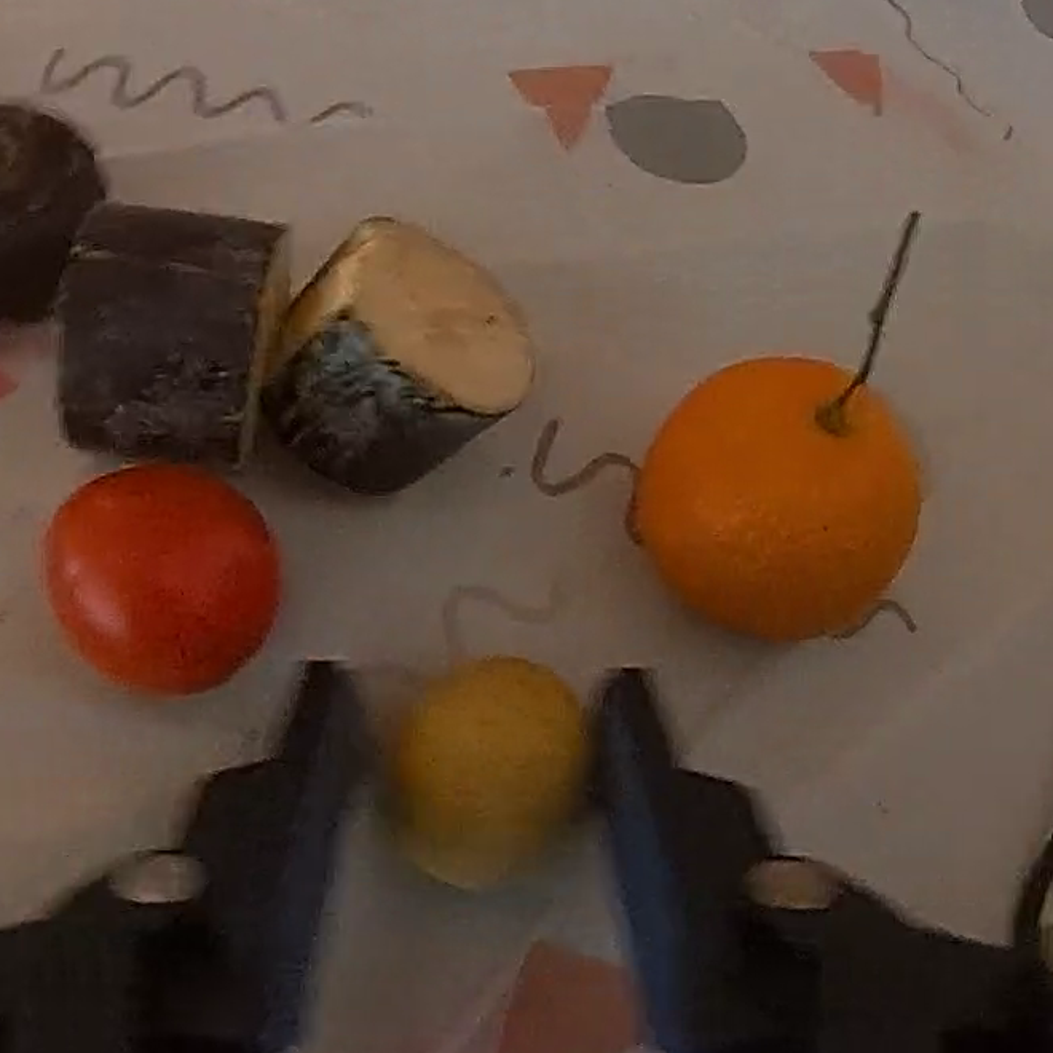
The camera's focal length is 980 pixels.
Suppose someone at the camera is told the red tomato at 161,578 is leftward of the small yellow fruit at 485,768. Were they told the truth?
yes
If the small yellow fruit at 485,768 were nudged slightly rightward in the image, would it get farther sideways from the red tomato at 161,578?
yes
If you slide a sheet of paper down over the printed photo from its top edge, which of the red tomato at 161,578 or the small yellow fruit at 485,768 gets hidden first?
the red tomato
